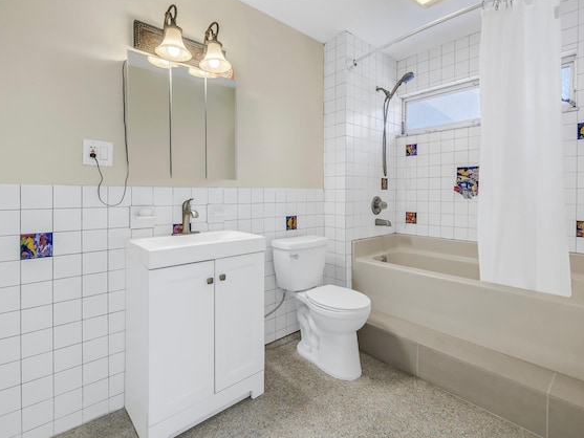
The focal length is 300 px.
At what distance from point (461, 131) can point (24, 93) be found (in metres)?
2.87

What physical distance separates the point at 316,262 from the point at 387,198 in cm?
113

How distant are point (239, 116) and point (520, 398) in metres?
2.15

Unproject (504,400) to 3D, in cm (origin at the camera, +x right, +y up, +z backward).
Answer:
(103, -88, -146)

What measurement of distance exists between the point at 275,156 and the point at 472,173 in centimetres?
164

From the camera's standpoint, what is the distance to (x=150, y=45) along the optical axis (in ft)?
5.21

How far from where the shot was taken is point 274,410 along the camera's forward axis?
1.55 metres

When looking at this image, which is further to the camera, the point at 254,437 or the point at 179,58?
the point at 179,58

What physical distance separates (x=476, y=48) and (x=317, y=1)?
139 centimetres

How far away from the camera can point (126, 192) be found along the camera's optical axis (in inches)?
60.3

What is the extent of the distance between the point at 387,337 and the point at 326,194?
1188 millimetres

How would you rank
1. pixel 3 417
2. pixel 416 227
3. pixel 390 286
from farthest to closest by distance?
pixel 416 227 > pixel 390 286 > pixel 3 417

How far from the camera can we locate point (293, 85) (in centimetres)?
230

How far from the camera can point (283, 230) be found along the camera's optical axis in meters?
2.25

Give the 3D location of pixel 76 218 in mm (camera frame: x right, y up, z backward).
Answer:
(-1003, 2, -1394)

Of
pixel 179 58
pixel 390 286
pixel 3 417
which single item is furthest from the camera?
pixel 390 286

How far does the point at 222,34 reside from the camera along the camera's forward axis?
6.18ft

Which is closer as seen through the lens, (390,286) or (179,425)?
(179,425)

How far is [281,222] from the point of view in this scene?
2.24m

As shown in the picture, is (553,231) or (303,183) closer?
(553,231)

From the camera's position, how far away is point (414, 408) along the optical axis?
60.9 inches

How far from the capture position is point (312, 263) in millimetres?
2135

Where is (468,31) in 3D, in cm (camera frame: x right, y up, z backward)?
(141, 150, -241)
